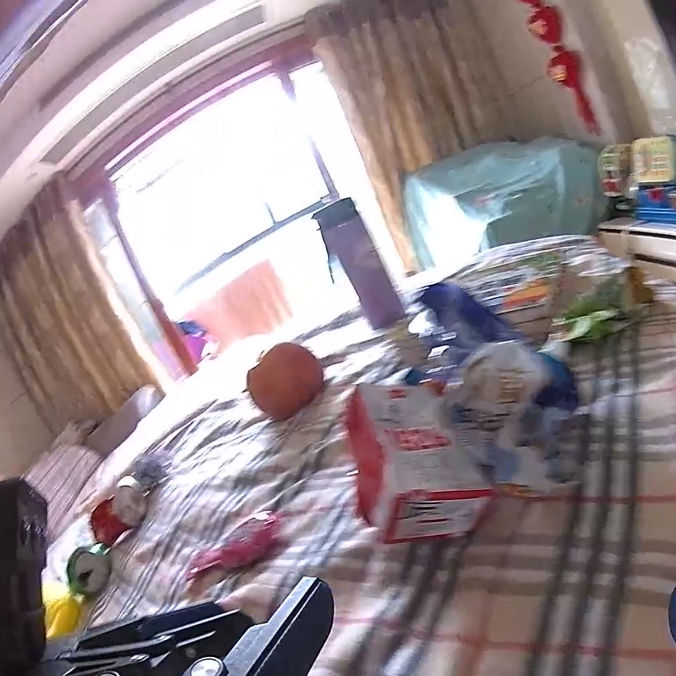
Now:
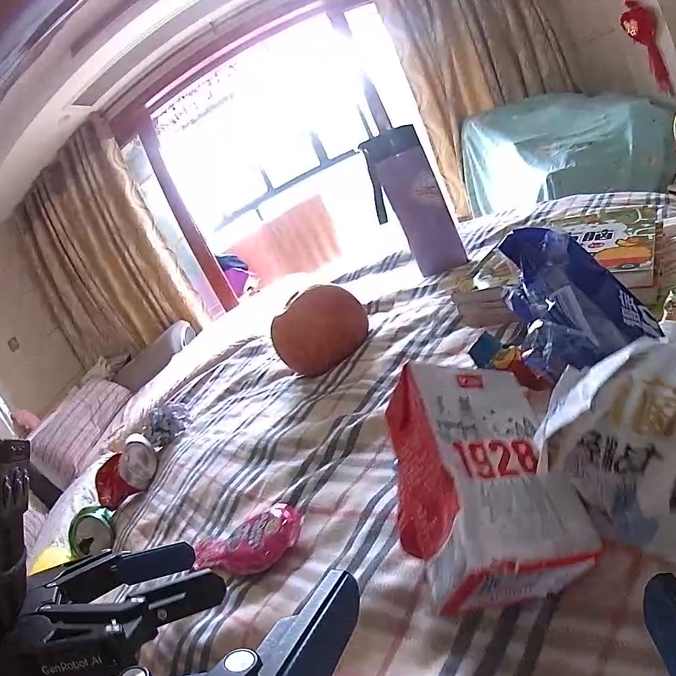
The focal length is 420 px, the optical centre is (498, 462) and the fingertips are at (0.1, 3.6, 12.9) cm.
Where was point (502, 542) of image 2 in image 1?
[418, 481]
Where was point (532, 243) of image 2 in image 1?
[438, 297]
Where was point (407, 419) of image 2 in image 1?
[356, 424]
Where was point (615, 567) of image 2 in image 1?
[511, 509]
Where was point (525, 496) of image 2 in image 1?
[436, 459]
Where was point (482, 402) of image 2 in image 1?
[407, 406]
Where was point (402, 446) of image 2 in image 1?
[355, 441]
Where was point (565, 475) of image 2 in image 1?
[460, 444]
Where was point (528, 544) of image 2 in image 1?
[436, 482]
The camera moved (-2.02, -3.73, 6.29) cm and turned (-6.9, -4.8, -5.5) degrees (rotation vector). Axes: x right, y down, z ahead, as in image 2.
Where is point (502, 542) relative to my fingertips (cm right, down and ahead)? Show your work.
Match in image 1: (418, 481)
Lens distortion: small
Without the rotation = (418, 481) rotated by (6.9, 4.8, 5.5) degrees = (455, 424)
Shift in y = 424 − 542 = -118 px
Pixels from centre = 424 − 462 = -38 px
Depth = (focal length × move down − pixels from centre × move ahead) / shift = (420 × (-3.73) − (-38) × 6.29) / (-118) = (-1566.6 − (-239.02)) / (-118) = -1327.58 / (-118) = 11.3 cm
Right of the camera = (x − centre x) × depth / focal length = (502 − 498) × 11.3 / 420 = 0.1 cm
Down from the camera = (y − centre y) × depth / focal length = (542 − 462) × 11.3 / 420 = 2.2 cm
Offset = (right, down, depth) − fingertips = (0.1, 2.2, 11.3) − (0.1, 3.6, 12.9) = (0.0, -1.4, -1.6) cm
If I closed now, would that point be between the fingertips? no
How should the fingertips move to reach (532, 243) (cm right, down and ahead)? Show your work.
Match in image 1: (438, 297)
Lens distortion: too large to triangulate
Depth ≈ 15.5 cm
Right of the camera ≈ 1.4 cm
Down from the camera ≈ -9.0 cm
Offset = (right, down, depth) − fingertips = (1.4, -9.0, 15.5) − (0.1, 3.6, 12.9) = (1.3, -12.6, 2.6) cm
If I closed now, would that point be between the fingertips? no
